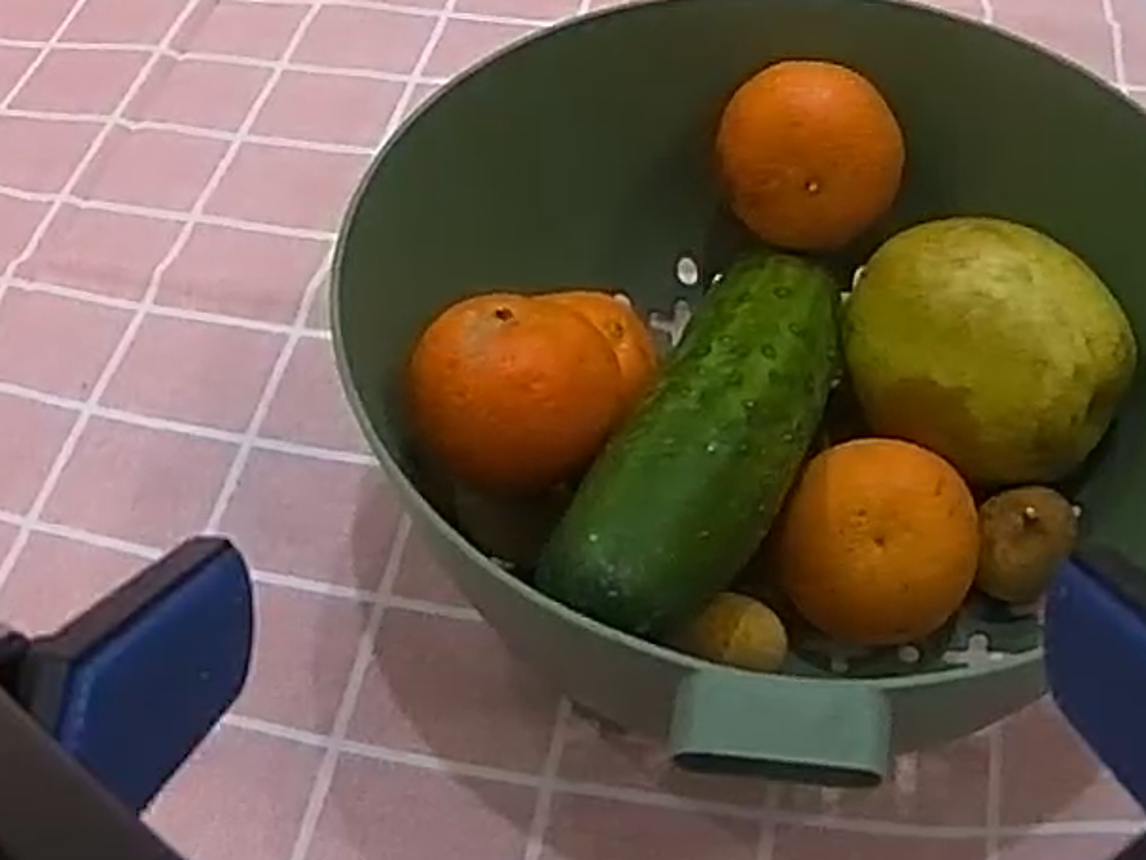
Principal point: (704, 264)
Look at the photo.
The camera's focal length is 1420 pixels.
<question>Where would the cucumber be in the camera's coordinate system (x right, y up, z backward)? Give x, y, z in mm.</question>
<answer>(7, -42, -270)</answer>
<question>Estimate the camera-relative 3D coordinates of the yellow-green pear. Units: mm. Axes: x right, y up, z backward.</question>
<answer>(70, -27, -302)</answer>
